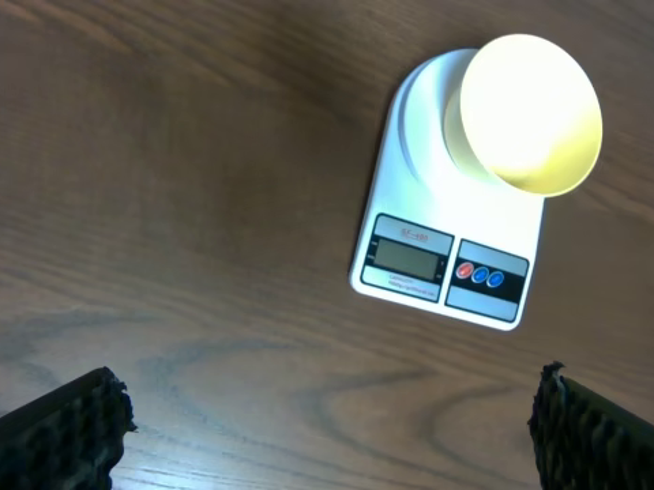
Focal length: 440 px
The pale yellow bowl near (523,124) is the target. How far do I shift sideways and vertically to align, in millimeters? 152 mm right, 4 mm up
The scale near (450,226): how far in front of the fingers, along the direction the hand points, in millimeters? 250 mm
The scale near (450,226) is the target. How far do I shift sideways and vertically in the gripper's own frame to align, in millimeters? 91 mm right, 68 mm down
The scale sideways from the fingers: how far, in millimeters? 91 mm right
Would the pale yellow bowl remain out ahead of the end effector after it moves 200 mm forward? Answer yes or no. Yes
